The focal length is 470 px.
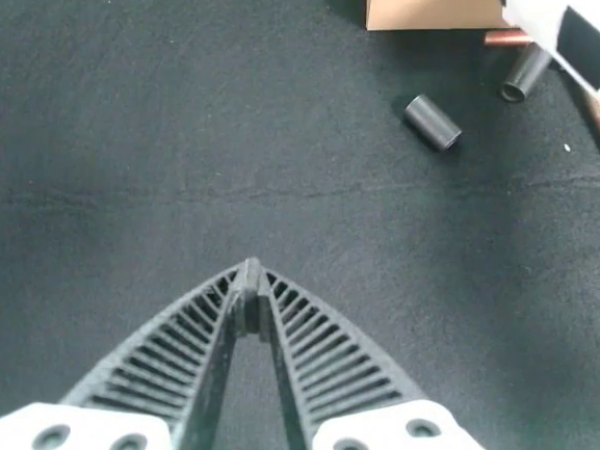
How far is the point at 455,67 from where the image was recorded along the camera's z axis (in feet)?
0.975

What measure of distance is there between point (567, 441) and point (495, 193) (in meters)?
0.137

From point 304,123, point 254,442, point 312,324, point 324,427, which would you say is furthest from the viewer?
point 304,123

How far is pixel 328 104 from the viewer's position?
29.9cm

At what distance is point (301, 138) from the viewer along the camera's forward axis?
0.968 ft

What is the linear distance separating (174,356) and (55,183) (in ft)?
0.829

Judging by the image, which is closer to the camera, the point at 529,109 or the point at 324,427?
the point at 324,427

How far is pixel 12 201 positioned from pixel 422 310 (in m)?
0.264

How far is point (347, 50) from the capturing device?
0.306m

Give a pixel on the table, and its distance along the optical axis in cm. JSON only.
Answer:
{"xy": [120, 126], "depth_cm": 30.7}

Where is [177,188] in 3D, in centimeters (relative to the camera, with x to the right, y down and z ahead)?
(-7.7, -2.3, 29.4)

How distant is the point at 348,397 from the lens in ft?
0.275

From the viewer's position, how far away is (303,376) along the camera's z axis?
8.8cm

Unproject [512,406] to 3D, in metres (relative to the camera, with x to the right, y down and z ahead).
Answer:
(0.113, 0.097, 0.254)

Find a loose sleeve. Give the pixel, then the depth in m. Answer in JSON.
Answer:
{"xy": [433, 123], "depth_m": 0.275}

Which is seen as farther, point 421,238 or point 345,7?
point 345,7

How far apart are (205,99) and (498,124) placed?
18.5cm

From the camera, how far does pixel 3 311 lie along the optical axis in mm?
286

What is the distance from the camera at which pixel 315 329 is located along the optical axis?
10.0 cm
